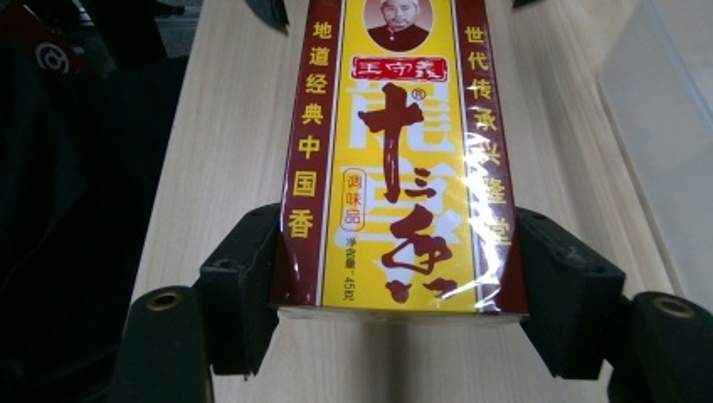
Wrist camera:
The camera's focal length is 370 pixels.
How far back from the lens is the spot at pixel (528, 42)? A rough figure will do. around 8in
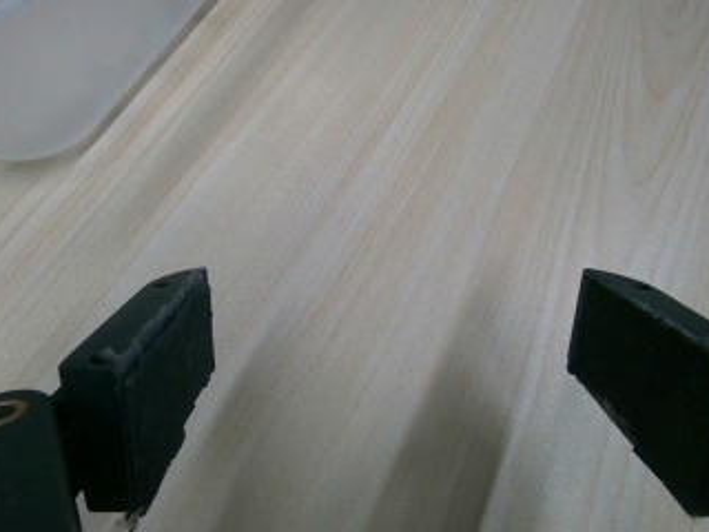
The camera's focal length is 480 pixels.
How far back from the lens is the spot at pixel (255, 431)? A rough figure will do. around 4in
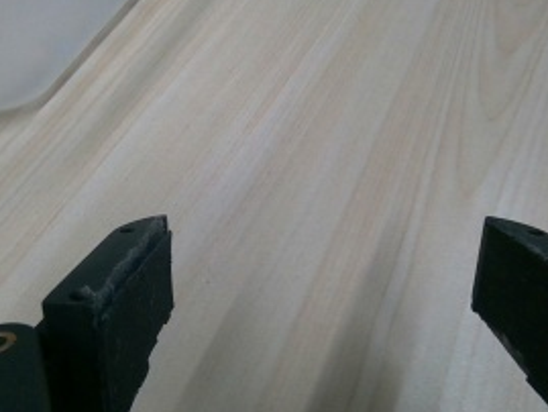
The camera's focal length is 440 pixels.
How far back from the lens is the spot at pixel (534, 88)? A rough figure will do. around 7in
